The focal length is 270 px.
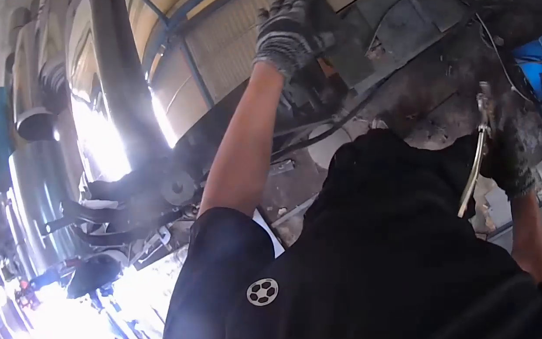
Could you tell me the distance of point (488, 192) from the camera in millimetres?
1055

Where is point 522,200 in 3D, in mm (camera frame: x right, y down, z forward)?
(425, 75, 310)

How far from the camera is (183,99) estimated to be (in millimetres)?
1355

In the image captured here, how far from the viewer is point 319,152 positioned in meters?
1.507

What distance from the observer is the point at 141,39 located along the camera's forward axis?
1.045 m

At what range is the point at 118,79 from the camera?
2.227ft

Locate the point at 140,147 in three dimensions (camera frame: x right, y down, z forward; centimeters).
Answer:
(-32.4, -4.2, 59.7)

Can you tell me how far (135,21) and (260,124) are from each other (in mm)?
1111

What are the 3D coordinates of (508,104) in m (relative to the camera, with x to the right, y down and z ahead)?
(1.162, -0.293, 0.903)

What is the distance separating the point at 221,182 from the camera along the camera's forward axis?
36.9 cm

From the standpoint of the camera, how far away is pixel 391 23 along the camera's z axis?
1.065 metres

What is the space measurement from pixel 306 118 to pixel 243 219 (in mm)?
1186

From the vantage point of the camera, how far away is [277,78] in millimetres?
377

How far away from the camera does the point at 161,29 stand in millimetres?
1149
